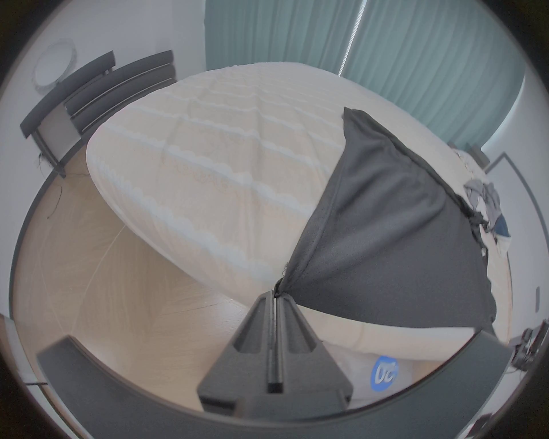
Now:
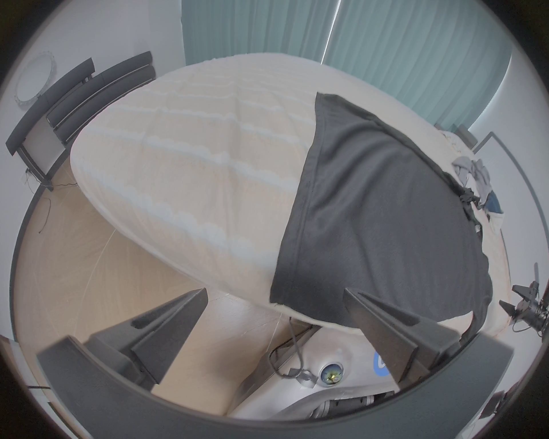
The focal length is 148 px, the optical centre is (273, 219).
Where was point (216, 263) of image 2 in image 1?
[234, 282]
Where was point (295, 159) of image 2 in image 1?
[315, 183]
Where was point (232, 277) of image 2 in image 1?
[248, 295]
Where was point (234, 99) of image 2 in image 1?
[256, 113]
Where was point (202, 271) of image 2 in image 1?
[219, 287]
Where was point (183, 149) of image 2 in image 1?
[205, 163]
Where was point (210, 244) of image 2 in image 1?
[230, 264]
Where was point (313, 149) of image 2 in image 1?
[335, 175]
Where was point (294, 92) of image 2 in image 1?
[315, 107]
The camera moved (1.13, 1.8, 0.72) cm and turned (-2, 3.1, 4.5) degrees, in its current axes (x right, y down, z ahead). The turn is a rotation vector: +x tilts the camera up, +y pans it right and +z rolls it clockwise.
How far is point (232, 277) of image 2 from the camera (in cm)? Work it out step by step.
Match in image 1: (248, 295)
Lens distortion: too large to triangulate
Depth ~ 12.1 cm
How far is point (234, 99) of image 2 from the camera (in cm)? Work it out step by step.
Match in image 1: (256, 113)
Lens distortion: too large to triangulate
Depth ~ 21.3 cm
